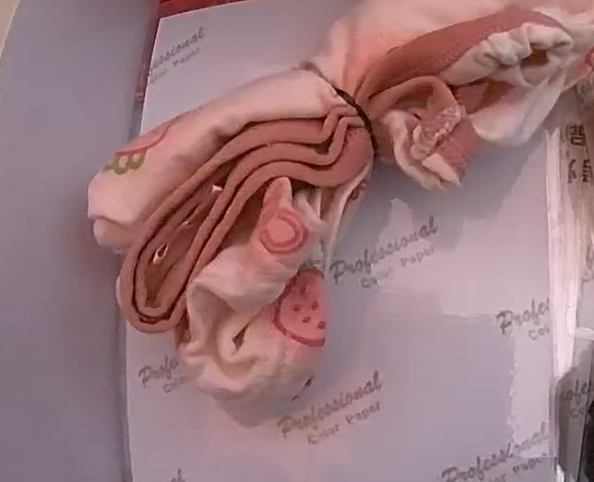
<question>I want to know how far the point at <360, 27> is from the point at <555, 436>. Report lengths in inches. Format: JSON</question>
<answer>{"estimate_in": 5.3}</answer>
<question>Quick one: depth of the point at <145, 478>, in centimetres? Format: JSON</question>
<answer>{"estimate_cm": 18.8}</answer>
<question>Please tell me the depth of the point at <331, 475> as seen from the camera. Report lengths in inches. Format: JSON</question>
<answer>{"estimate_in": 6.7}</answer>
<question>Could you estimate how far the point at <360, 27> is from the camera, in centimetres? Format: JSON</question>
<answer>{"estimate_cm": 15.1}</answer>
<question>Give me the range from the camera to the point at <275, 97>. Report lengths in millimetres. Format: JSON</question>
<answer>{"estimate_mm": 154}</answer>
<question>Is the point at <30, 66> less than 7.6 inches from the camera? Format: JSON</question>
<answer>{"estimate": true}</answer>
